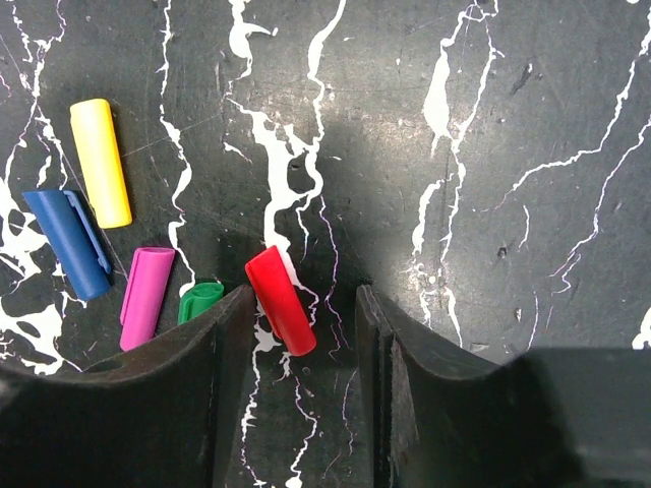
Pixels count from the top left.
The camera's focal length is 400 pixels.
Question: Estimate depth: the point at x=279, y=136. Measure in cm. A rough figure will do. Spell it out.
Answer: Fourteen centimetres.

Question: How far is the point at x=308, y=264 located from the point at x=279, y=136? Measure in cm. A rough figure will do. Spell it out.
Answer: Five centimetres.

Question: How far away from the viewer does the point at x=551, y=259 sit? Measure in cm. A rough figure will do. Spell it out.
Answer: Fifteen centimetres.

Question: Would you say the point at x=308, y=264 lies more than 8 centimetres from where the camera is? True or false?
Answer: True.

